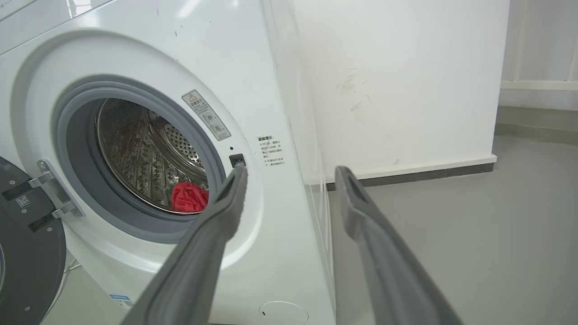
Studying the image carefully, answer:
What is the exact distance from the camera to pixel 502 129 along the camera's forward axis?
45.07 inches

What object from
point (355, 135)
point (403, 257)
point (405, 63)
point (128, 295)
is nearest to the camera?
point (403, 257)

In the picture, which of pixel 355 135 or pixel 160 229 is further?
pixel 355 135

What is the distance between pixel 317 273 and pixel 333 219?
18.79 inches

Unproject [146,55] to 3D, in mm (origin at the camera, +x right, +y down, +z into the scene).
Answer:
(-193, -144, 302)

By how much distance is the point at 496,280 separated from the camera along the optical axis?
0.54 m

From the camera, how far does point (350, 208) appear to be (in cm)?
8.9

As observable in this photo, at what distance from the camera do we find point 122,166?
1.874 ft

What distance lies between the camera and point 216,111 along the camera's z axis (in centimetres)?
33.0

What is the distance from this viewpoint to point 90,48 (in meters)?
0.31

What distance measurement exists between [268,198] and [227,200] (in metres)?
0.28

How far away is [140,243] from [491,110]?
1.20 metres

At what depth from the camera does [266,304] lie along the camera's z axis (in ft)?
1.69

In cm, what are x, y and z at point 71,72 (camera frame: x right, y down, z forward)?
(-33.7, -13.6, 33.4)

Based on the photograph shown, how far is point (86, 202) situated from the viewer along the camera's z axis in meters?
0.47

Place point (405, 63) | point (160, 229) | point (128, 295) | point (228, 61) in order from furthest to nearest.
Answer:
point (405, 63)
point (128, 295)
point (160, 229)
point (228, 61)

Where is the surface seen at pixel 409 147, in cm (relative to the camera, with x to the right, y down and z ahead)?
(49.8, -5.2, 91.3)

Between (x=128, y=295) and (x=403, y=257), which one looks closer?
(x=403, y=257)

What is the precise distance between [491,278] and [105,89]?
0.93 meters

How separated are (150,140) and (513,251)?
1156mm

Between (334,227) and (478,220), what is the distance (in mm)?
475

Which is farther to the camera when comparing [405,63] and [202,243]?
[405,63]

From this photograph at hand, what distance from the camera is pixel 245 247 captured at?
17.12 inches
